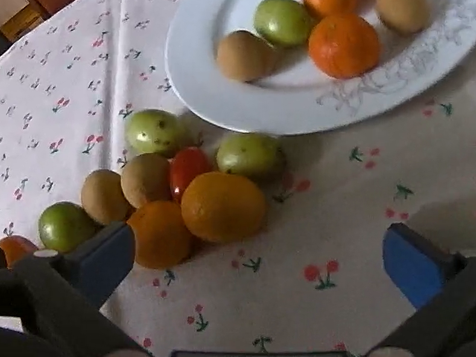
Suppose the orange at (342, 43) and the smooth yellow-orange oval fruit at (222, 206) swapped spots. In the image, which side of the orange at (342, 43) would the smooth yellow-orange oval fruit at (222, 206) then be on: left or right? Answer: right
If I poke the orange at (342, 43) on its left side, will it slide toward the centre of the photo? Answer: no
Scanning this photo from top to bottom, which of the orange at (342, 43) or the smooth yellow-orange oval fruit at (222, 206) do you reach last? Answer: the smooth yellow-orange oval fruit
